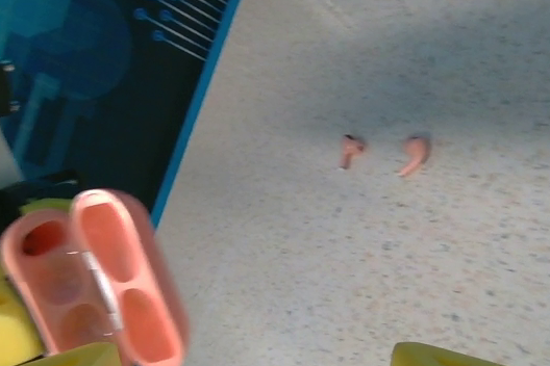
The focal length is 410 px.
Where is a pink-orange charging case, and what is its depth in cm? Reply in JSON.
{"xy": [88, 271], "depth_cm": 13.3}
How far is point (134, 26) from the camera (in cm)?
68.2
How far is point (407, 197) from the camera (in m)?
0.306
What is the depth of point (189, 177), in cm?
64.6
